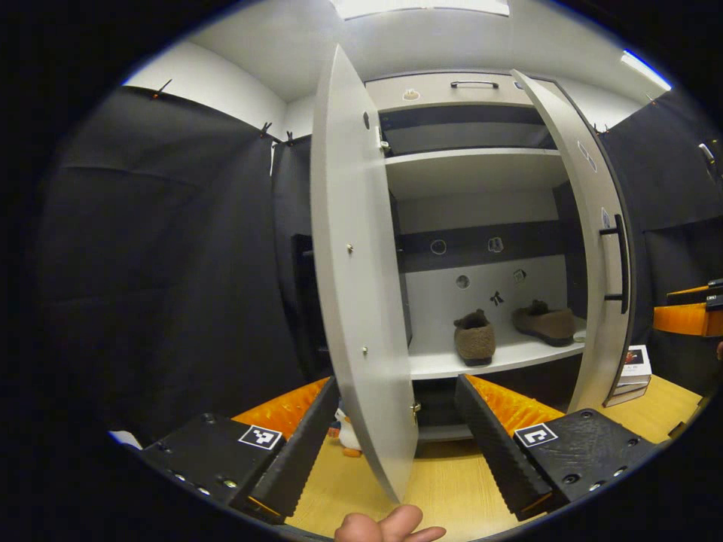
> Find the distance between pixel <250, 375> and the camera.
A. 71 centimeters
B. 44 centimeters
A.
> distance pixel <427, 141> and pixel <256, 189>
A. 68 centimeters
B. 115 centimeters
A.
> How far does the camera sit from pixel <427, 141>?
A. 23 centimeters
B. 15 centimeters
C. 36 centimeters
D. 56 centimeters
D.
